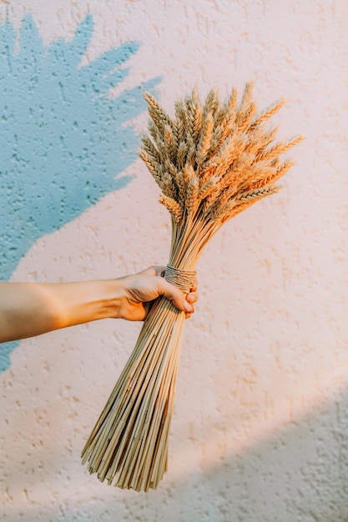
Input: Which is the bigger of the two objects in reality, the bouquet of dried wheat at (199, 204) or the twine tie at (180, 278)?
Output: The bouquet of dried wheat is bigger.
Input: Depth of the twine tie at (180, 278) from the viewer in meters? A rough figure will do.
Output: 0.98 meters or so.
